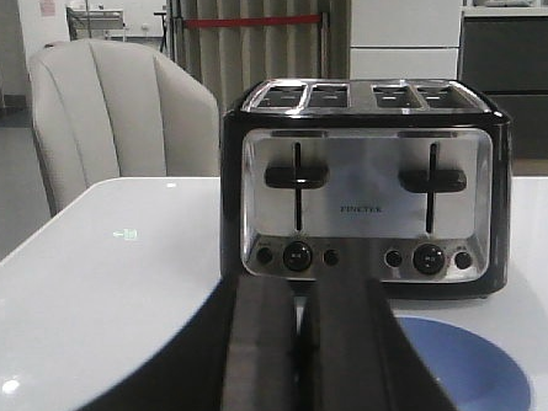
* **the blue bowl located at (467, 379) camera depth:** 39.6 cm
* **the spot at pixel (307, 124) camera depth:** 51.0 cm
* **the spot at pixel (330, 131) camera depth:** 50.7 cm
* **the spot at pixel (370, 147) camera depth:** 50.9 cm
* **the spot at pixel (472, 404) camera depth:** 38.9 cm
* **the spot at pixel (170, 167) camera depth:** 171.2 cm
